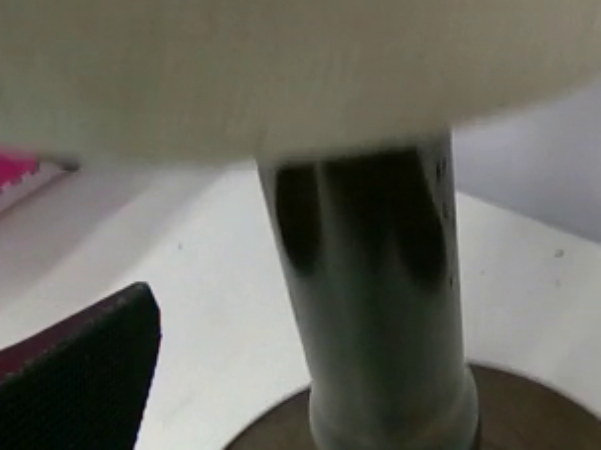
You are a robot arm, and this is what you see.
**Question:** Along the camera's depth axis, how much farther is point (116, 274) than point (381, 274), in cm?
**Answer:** Estimated 24.4 cm.

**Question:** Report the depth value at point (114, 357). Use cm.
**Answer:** Somewhere near 13.2 cm.

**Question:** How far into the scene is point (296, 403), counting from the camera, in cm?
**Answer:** About 26.4 cm.

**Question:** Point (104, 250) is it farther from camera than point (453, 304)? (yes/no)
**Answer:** Yes.

